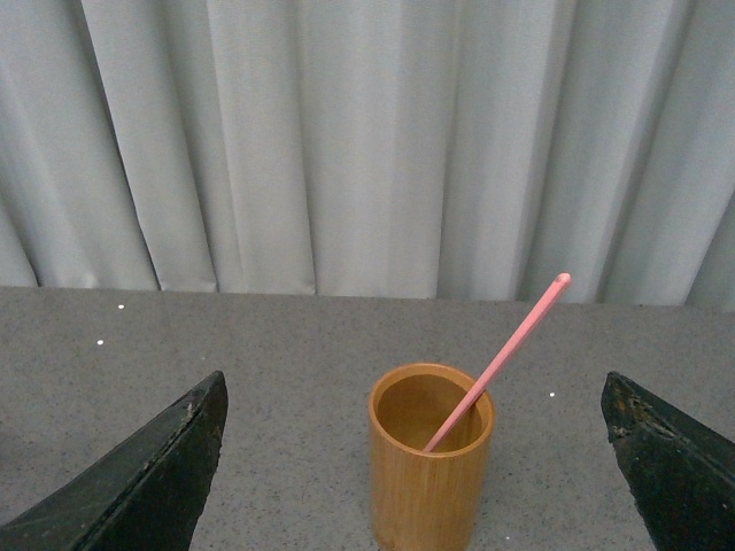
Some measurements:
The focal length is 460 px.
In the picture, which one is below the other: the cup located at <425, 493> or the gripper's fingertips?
The cup located at <425, 493>.
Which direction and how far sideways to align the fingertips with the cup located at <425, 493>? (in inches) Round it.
Right 1 in.
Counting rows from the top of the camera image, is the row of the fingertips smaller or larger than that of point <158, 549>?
Smaller.
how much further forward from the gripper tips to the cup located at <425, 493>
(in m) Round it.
0.10 m.
